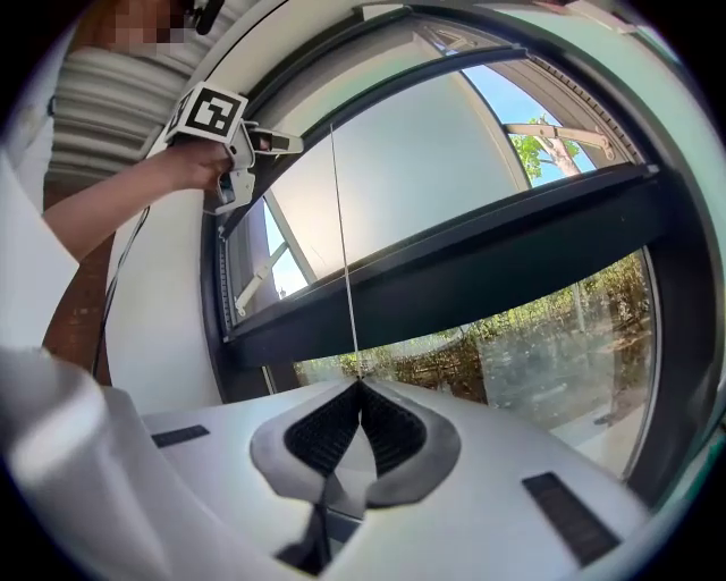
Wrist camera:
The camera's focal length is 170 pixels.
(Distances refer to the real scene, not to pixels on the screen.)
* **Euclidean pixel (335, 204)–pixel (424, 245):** 0.483 metres
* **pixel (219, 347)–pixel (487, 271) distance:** 0.518 metres
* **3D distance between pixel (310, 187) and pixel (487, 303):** 0.623 metres
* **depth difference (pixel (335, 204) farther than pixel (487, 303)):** 0.395 metres
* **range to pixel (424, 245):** 0.149 metres
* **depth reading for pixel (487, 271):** 0.136 metres
